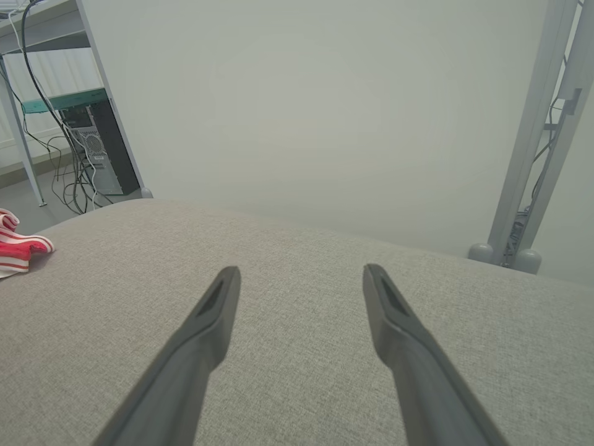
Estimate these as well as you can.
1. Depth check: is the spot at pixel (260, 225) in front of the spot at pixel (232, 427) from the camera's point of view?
Nope
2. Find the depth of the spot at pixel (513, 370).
~188mm
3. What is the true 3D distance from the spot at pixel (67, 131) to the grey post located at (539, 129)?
~1897mm
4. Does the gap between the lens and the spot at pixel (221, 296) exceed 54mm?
Yep
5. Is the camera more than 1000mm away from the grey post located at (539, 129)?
Nope
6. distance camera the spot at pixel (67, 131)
~1551mm
